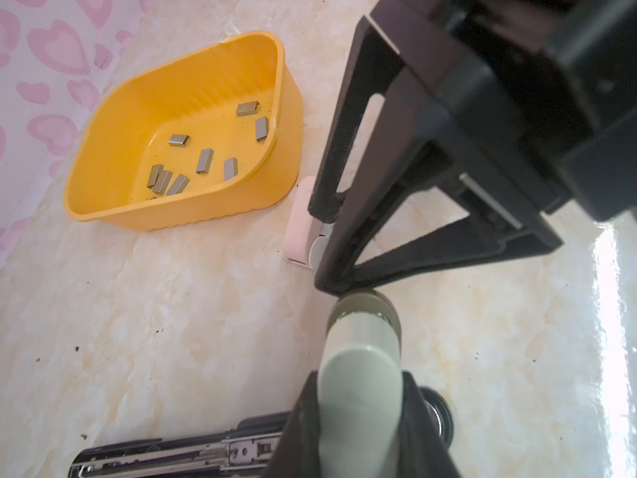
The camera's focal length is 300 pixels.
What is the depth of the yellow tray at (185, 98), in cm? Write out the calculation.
Real size ~ 17.3 cm
Opposite edges: (164, 64), (197, 221)
Size in the image = sqrt((197 - 164)**2 + (221 - 64)**2) = 160 px
Distance from the camera = focal length * real size / size in the image = 300 * 17.3 / 160 = 32.4 cm
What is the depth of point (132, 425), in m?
0.259
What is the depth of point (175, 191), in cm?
33.4
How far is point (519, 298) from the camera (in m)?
0.201
